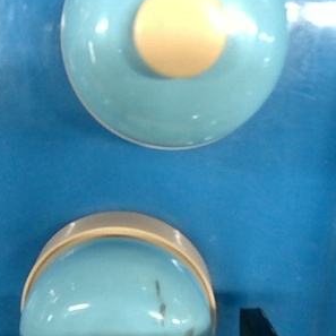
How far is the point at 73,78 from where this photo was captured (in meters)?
0.110

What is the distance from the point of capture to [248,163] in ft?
0.474

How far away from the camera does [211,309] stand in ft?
0.470

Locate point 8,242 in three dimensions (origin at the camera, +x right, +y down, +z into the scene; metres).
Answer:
(-0.055, 0.026, 0.149)

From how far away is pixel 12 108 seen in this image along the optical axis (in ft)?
0.452

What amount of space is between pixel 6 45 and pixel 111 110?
0.050m

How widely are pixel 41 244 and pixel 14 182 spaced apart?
2.4 centimetres

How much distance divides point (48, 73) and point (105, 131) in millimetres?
26

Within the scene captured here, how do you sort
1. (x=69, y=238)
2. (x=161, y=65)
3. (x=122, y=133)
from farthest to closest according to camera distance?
(x=69, y=238) > (x=122, y=133) > (x=161, y=65)

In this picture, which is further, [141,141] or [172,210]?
[172,210]

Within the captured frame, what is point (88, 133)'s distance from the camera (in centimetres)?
14.1

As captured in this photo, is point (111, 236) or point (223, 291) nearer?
point (111, 236)

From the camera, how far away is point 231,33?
0.099 meters

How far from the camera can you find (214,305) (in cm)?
14.6

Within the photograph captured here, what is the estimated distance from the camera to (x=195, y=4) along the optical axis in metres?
0.090

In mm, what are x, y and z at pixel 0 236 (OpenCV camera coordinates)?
(-58, 24, 149)

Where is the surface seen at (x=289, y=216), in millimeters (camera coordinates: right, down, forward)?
(40, 16, 149)

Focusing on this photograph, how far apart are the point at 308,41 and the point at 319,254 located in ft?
0.232

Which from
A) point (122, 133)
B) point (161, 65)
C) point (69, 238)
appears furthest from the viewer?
point (69, 238)

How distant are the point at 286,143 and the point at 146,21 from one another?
71 millimetres

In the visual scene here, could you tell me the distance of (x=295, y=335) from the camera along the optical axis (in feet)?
0.526

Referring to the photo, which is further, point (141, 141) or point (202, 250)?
point (202, 250)

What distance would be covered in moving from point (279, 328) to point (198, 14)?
0.386 ft
